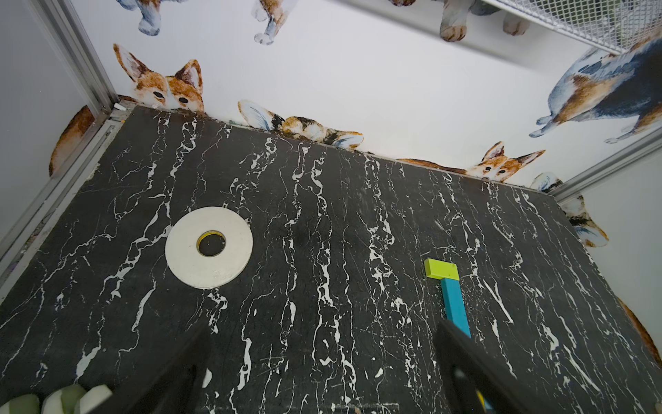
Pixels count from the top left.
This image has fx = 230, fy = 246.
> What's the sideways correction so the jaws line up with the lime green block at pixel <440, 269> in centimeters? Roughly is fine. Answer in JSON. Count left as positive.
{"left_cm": -21}
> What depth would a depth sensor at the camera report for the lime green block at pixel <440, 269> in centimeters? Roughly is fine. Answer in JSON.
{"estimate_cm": 42}
